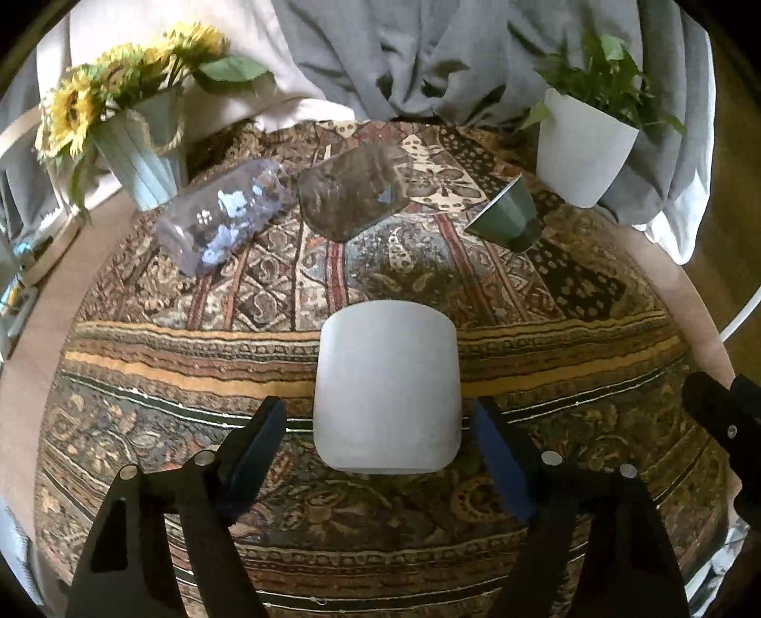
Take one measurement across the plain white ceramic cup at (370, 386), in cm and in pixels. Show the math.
Physical span ≈ 6.0 cm
Endpoints: (316, 386), (460, 386)
Span in the image = 460 - 316 = 144 px
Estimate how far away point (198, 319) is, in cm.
19.6
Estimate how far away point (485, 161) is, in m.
0.371
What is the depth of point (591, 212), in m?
0.316
